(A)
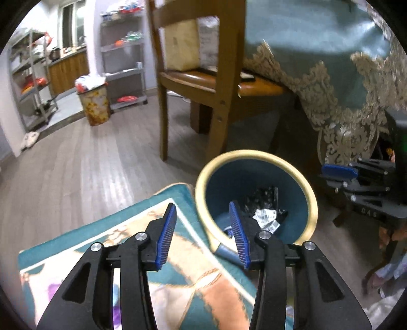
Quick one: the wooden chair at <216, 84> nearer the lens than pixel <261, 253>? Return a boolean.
false
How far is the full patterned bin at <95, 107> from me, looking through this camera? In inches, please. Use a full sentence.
The depth at the full patterned bin at <95, 107> is 33.5 inches.
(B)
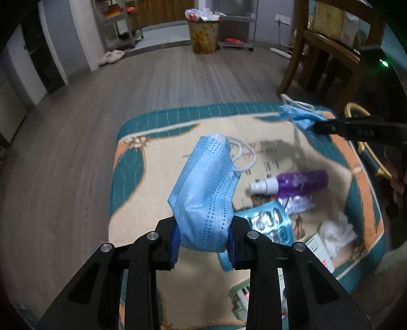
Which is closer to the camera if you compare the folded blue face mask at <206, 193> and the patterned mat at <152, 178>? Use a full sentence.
Between the folded blue face mask at <206, 193> and the patterned mat at <152, 178>, the one closer to the camera is the folded blue face mask.
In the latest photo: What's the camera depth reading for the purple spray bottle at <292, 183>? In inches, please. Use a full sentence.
The estimated depth of the purple spray bottle at <292, 183> from the camera is 7.2 inches.
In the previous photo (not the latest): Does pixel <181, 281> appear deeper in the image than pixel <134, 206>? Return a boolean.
false
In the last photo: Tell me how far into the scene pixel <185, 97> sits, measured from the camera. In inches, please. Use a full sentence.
The camera is separated from pixel <185, 97> by 26.6 inches.
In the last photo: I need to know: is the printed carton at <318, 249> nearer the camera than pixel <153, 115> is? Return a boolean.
true
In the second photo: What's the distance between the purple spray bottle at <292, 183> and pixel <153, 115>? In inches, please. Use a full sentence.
The straight-line distance between the purple spray bottle at <292, 183> and pixel <153, 115> is 10.2 inches.
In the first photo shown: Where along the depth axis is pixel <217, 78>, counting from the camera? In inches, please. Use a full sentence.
As far as I can tell, pixel <217, 78> is 10.6 inches from the camera.
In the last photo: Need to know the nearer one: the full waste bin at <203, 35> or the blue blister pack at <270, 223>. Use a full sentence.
In the depth comparison of the full waste bin at <203, 35> and the blue blister pack at <270, 223>, the closer one is the blue blister pack.
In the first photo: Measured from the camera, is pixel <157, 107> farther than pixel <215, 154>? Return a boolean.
true
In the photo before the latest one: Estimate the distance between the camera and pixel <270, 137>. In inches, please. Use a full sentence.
The distance between the lens and pixel <270, 137> is 36.8 inches.
